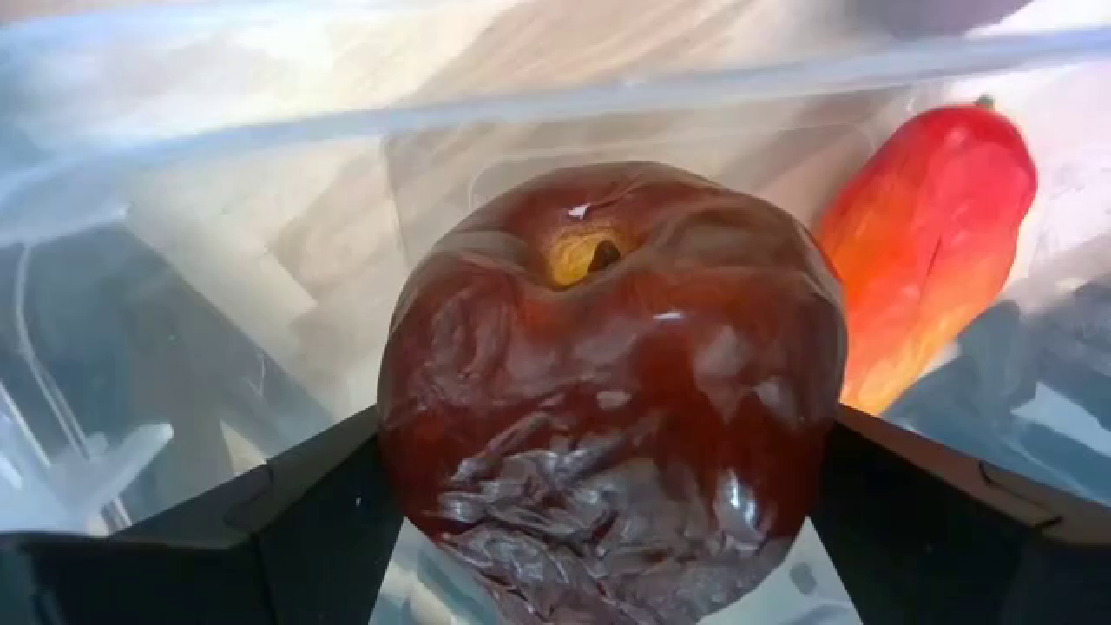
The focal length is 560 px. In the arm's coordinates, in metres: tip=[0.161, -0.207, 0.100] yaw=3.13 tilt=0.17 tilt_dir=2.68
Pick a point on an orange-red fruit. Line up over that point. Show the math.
Orange-red fruit: pixel (929, 245)
Going straight down, the gripper lands at: (611, 416)
Offset right in the image ≈ 0.118 m
Offset up in the image ≈ 0.010 m
Image right, in the arm's axes = (cos(yaw), sin(yaw)) = (cos(3.13), sin(3.13)) = (-1.000, 0.012)
Image up, in the arm's axes = (-sin(yaw), cos(yaw)) = (-0.012, -1.000)
Move = offset right × image right + offset up × image up = 0.118 × (-1.000, 0.012) + 0.010 × (-0.012, -1.000) = (-0.118, -0.009) m
New position = tip + move = (0.161, -0.207) + (-0.118, -0.009) = (0.043, -0.216) m
Distance to move = √((-0.118)² + (-0.009)²) = 0.118 m
Lined up before moving (within 0.02 m)? 0.118 ≥ 0.02, so no
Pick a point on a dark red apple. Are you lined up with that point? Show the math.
Dark red apple: pixel (611, 382)
Going straight down, the gripper lands at: (611, 416)
Offset right in the image ≈ -0.007 m
Offset up in the image ≈ 0.026 m
Image right, in the arm's axes = (cos(yaw), sin(yaw)) = (cos(3.13), sin(3.13)) = (-1.000, 0.012)
Image up, in the arm's axes = (-sin(yaw), cos(yaw)) = (-0.012, -1.000)
Move = offset right × image right + offset up × image up = -0.007 × (-1.000, 0.012) + 0.026 × (-0.012, -1.000) = (0.007, -0.026) m
New position = tip + move = (0.161, -0.207) + (0.007, -0.026) = (0.168, -0.233) m
Distance to move = √(0.007² + (-0.026)²) = 0.027 m
Lined up (within 0.02 m)? 0.027 ≥ 0.02, so no
